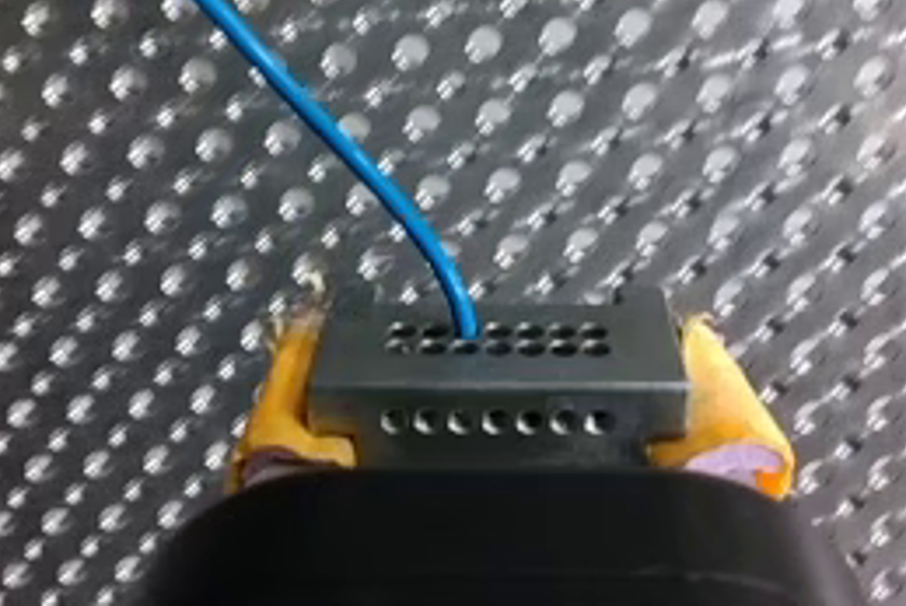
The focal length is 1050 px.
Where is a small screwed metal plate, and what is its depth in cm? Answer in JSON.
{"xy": [550, 394], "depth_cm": 11.4}
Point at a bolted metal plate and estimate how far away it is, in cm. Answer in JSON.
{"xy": [757, 26], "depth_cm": 27.3}
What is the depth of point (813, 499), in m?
0.317
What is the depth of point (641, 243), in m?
0.296
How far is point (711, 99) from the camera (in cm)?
28.1
